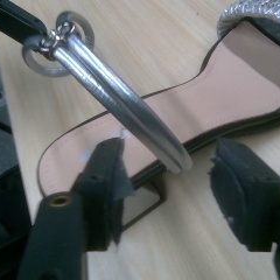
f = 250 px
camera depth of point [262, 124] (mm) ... 166
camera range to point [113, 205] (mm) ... 77
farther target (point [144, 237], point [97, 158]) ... point [144, 237]
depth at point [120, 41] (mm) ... 253
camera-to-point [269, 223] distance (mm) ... 74
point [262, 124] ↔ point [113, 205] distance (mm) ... 129
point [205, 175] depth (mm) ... 165
